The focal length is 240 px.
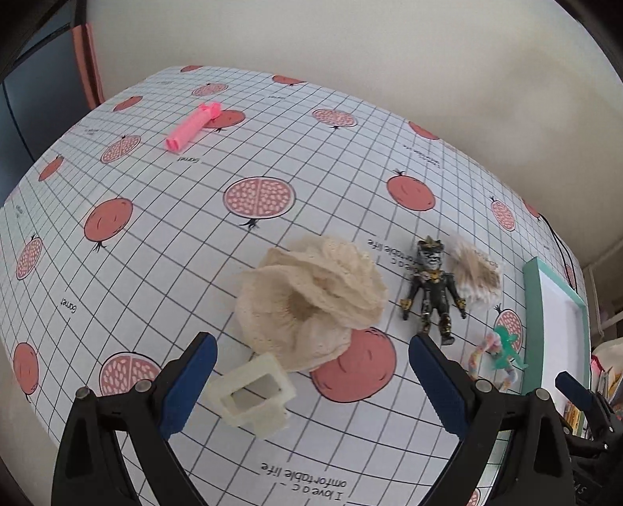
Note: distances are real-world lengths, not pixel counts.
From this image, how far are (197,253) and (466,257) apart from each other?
0.260 metres

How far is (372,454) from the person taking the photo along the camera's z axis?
0.135 meters

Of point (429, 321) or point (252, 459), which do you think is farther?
point (429, 321)

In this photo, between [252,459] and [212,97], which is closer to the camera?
[252,459]

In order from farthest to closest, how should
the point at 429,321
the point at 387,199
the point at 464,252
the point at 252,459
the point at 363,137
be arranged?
the point at 363,137 → the point at 387,199 → the point at 464,252 → the point at 429,321 → the point at 252,459

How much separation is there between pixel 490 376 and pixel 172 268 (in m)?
0.329

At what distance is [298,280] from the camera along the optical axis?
0.496ft

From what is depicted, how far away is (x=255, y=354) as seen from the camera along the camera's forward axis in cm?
16.5

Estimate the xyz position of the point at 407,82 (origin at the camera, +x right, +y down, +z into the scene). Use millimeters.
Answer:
(195, -354, 382)

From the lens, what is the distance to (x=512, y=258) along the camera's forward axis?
0.268 metres

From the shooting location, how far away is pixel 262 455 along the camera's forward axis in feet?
0.414

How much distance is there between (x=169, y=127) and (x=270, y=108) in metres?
0.164

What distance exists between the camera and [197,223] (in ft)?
0.701

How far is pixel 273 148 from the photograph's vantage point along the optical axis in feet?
0.932

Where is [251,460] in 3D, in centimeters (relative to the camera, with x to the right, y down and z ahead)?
(-4.3, 14.7, 12.3)

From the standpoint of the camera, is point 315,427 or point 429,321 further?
point 429,321

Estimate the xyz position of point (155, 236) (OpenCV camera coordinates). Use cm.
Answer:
(-15.0, -1.8, 20.0)

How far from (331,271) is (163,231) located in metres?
0.168

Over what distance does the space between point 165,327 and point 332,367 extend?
135 mm

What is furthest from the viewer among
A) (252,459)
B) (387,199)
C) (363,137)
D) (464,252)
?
(363,137)

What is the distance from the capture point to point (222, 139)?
28.4cm

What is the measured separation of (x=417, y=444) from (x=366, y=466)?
47 mm

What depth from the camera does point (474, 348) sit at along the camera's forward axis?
192mm
